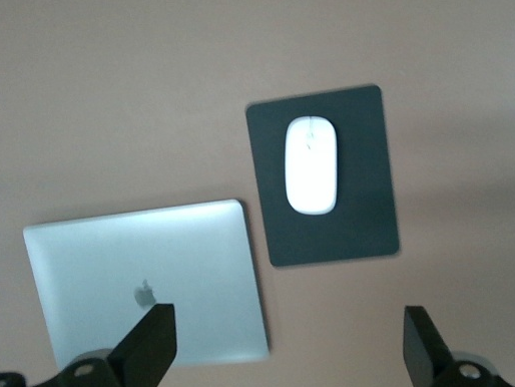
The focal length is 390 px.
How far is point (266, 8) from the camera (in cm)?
45.2
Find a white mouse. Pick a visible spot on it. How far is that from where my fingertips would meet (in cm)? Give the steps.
Where the fingertips would meet: pixel (289, 325), depth ≈ 16.4 cm
White mouse: pixel (312, 139), depth ≈ 44.5 cm
Ahead = object depth - fingertip depth = 44.5 - 16.4 = 28.1 cm
Right of the fingertips ≈ 0.8 cm
Down from the fingertips ≈ -10.7 cm
Total distance = sqrt(ahead^2 + right^2 + down^2) = sqrt(28.1^2 + 0.8^2 + (-10.7)^2) = 30.1 cm
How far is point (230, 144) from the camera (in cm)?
47.8
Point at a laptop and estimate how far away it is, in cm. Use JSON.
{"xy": [102, 269], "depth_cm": 51.0}
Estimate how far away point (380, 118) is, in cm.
45.6
